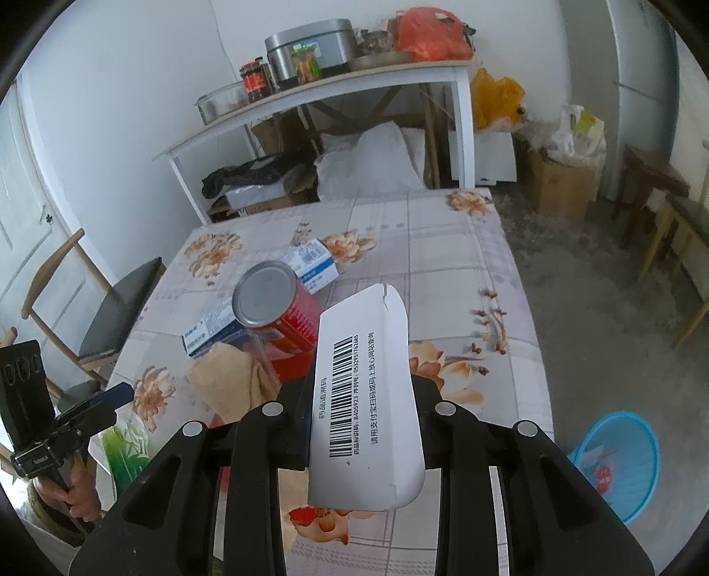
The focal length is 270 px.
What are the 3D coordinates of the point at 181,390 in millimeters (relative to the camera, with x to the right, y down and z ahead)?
(-232, 127, 281)

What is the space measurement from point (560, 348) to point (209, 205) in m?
1.610

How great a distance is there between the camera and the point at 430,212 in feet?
1.393

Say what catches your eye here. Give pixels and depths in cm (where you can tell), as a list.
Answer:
- tabletop (448, 248): 35.3 cm
- blue plastic basket (621, 465)
- white cardboard medicine box (366, 399): 7.8 cm

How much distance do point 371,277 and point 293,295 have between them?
15.0 centimetres

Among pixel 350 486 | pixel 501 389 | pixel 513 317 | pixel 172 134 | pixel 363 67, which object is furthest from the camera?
pixel 172 134

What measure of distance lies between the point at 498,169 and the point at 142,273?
171.1 cm

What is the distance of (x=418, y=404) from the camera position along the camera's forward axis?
0.083 metres

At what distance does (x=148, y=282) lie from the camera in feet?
2.245

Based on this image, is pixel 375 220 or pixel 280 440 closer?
pixel 280 440

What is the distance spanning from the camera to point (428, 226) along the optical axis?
15.61 inches

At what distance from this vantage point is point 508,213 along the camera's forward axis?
114.3cm

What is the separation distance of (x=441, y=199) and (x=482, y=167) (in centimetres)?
110.7

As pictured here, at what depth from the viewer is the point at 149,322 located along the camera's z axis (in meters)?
0.399

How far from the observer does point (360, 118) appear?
4.869ft

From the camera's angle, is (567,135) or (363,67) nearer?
(363,67)

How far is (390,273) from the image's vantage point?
0.345 metres

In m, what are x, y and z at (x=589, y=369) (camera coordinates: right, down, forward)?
(0.672, 0.230, 0.572)
